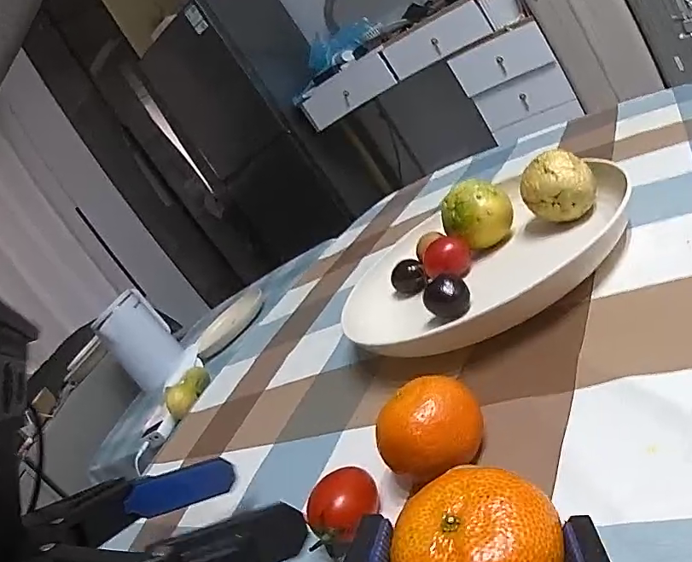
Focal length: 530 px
camera to the spot at (196, 127) distance pls
Report lengths in feet. Answer: 8.5
Tell me the distance from the viewpoint to the spot at (212, 218). Report lengths in feet. Answer: 9.9
Give me the depth of the spot at (499, 22). Report lengths in feet. Answer: 5.6
Does the spot at (677, 312) sit beyond the 0.89 feet mark from the camera? Reply YES or NO. Answer: NO
Answer this for the image: the spot at (328, 71) closer to the camera than the spot at (635, 362)? Reply YES or NO. Answer: NO
Please report the distance between the lens and the spot at (305, 3). Report lengths in feet. Answer: 8.2
Estimate how far the spot at (328, 71) lies from the spot at (499, 22) in the physical scene. Report lengths in feet. Answer: 2.5
